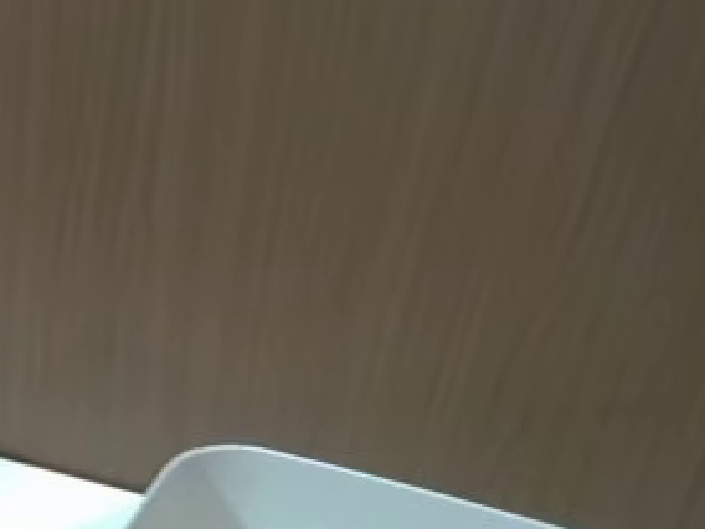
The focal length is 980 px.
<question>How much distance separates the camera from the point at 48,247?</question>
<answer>Its depth is about 46.8 cm.</answer>
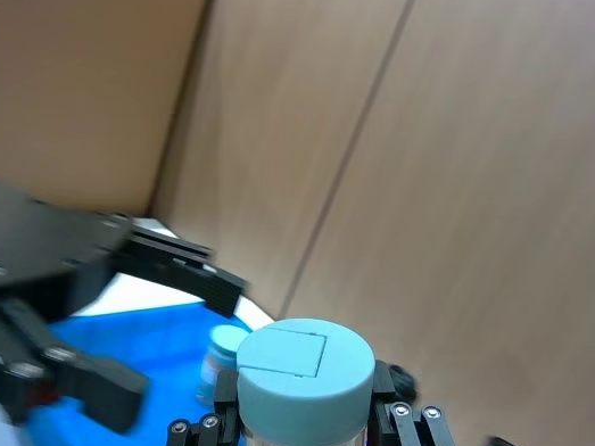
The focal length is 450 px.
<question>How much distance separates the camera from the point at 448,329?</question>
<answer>Its depth is about 54.2 cm.</answer>
